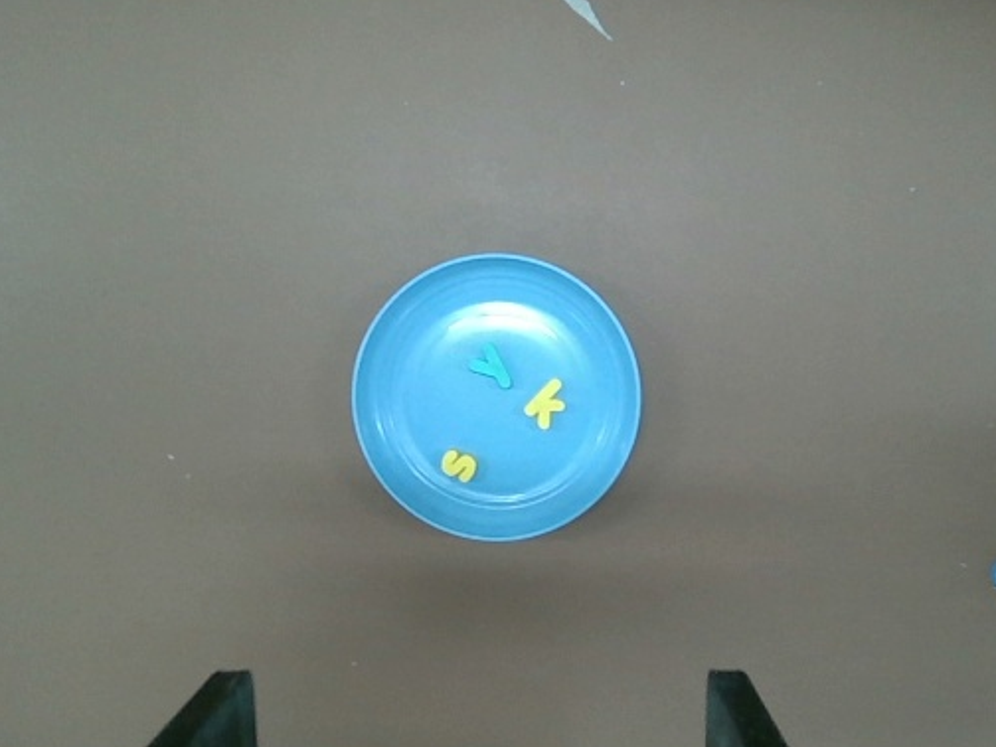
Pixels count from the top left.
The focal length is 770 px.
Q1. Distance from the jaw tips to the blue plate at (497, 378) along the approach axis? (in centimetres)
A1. 37.9 centimetres or so.

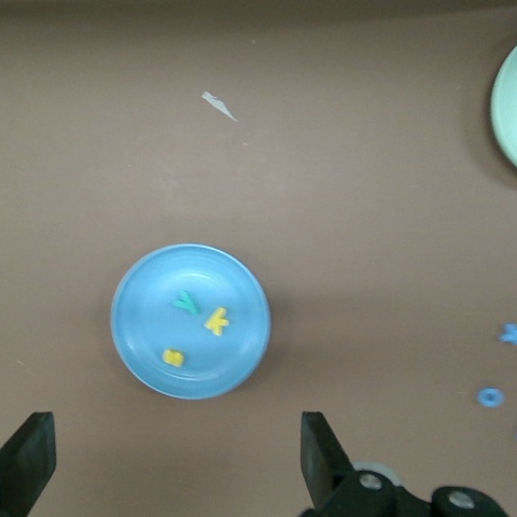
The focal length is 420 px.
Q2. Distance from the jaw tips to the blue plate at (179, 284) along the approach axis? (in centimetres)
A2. 37.6 centimetres or so.

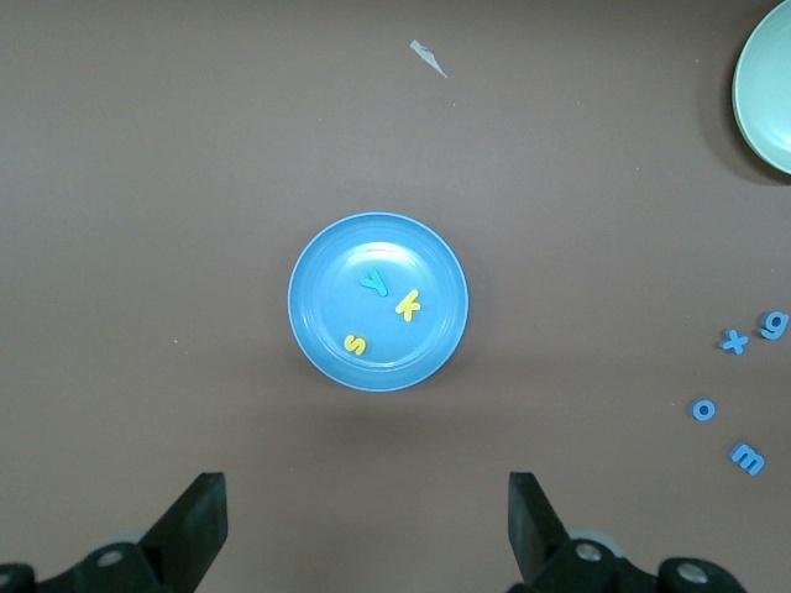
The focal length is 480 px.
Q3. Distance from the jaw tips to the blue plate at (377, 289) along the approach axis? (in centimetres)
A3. 38.0 centimetres or so.

